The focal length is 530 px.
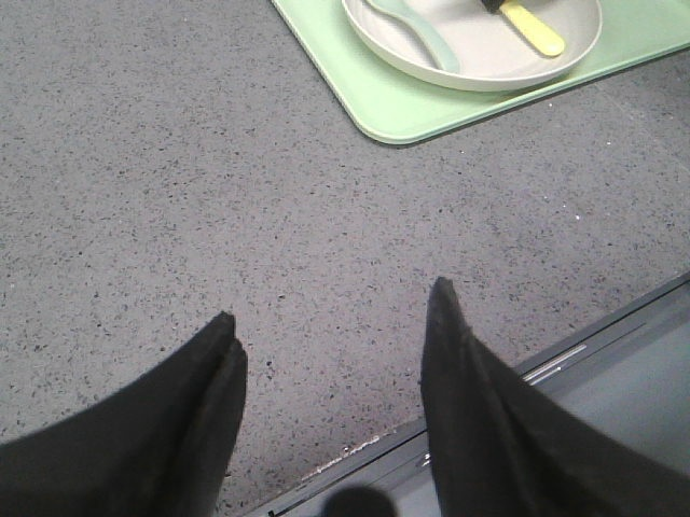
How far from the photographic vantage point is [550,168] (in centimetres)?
38.9

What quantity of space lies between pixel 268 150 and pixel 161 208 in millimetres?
87

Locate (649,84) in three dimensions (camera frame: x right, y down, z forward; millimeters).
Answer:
(253, -125, 444)

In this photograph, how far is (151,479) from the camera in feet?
0.238

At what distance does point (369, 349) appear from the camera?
307 millimetres

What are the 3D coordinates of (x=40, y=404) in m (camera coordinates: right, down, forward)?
(-0.161, 0.090, 0.281)

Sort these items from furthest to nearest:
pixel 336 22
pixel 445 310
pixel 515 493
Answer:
1. pixel 336 22
2. pixel 445 310
3. pixel 515 493

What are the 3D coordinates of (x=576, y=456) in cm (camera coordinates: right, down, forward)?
(3.0, 2.9, 7.0)

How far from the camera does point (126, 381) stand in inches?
11.49

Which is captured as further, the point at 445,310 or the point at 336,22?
the point at 336,22

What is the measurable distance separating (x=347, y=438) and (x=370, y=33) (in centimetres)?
33.6

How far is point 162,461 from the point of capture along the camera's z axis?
0.249 feet

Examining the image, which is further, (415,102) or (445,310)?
(415,102)

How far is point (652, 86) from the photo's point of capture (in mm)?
444

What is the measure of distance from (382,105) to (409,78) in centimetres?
3.9

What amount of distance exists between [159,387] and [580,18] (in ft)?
1.624

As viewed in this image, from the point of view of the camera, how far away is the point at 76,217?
1.135 ft

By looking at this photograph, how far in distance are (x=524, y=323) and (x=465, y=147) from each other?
143 mm

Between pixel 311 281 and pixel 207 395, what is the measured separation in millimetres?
236

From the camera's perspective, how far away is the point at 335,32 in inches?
17.97

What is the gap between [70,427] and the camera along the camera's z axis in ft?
0.237

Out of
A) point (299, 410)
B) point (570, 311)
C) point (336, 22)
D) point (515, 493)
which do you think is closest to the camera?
point (515, 493)

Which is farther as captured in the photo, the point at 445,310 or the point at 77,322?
the point at 77,322
